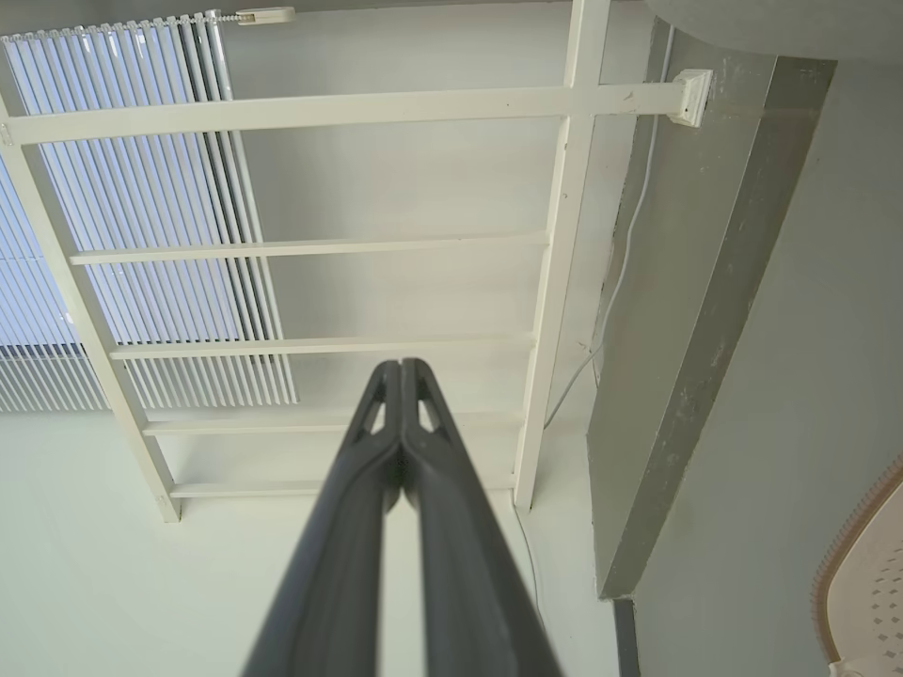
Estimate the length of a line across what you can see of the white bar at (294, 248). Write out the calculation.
Real size ≈ 82.7 cm
Edge pixels: (69, 258), (547, 237)
Size in pixels = sqrt((547 - 69)^2 + (258 - 237)^2) = 478 px
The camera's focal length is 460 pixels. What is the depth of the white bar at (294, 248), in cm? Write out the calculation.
Depth = focal length * real size / size in pixels = 460 * 82.7 / 478 = 79.6 cm
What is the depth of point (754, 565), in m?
0.651
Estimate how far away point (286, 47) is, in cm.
83.9
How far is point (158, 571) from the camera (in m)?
1.118
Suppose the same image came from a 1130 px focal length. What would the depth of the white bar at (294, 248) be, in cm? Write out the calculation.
Depth = focal length * real size / size in pixels = 1130 * 82.7 / 478 = 195.5 cm
